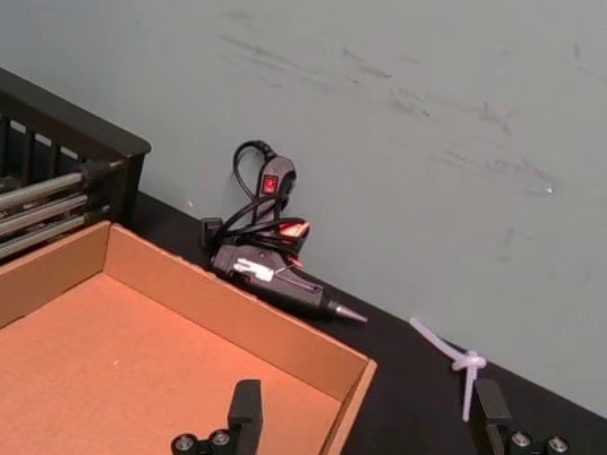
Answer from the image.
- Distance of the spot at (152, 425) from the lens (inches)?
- 10.8 inches
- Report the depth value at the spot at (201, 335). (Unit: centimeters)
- 34.4 centimeters
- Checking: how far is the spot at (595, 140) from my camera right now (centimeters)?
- 32.8 centimeters
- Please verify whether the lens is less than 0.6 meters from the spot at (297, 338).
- yes
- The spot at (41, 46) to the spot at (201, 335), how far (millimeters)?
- 316 millimeters
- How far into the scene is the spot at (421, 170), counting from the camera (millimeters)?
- 382 millimeters
